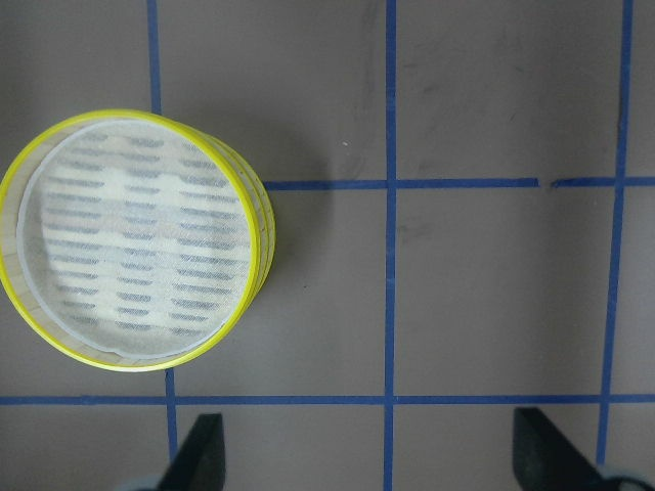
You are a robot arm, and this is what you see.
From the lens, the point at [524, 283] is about 50.6 cm away.
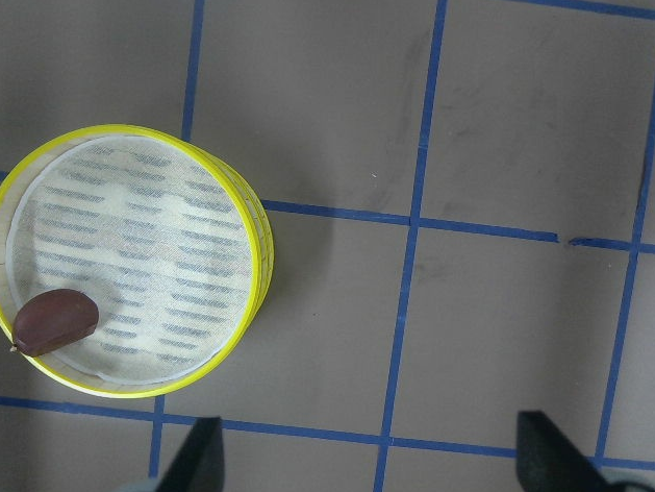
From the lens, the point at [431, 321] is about 51.0 cm away.
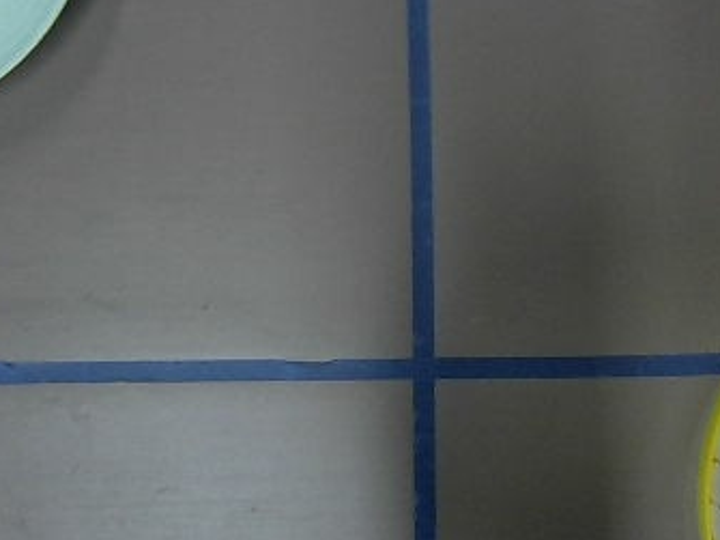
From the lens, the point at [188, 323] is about 45.6 cm away.
